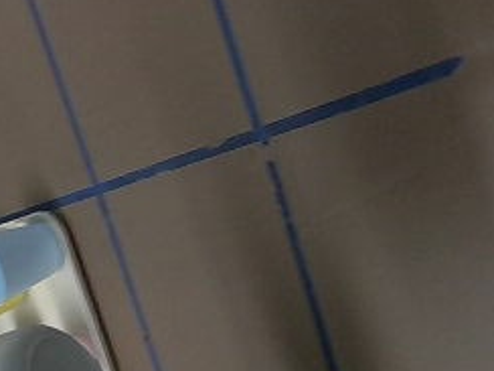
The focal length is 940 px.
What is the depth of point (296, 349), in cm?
78.7
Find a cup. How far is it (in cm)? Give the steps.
Location: (5, 260)
Edge pixels: (0, 230), (28, 286)
Apparent size = √((28 - 0)² + (286 - 230)²) = 63 px
Real size ≈ 6.5 cm
Distance from the camera = focal length × real size / apparent size = 940 × 6.5 / 63 = 97.0 cm
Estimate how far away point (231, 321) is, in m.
0.836
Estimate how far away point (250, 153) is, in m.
0.744
